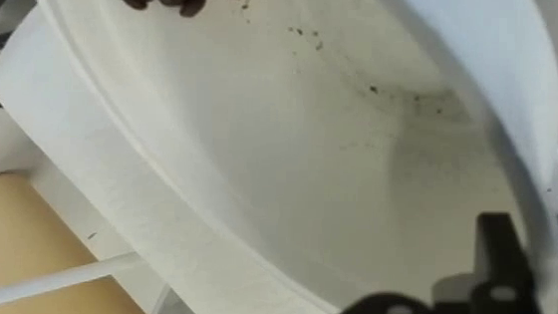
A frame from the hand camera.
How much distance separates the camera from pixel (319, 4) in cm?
Roughly 23.9 centimeters.
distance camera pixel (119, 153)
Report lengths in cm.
Close to 42.1 centimeters.
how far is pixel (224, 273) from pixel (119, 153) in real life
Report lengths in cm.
Around 9.0 centimeters, point to point.
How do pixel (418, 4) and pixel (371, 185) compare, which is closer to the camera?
Pixel (418, 4) is the nearer one.
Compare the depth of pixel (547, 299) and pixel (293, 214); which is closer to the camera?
Pixel (547, 299), it seems.
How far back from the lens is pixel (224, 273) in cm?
Its depth is about 43.4 centimeters.
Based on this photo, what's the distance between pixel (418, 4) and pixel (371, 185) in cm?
It's about 13.4 centimeters.
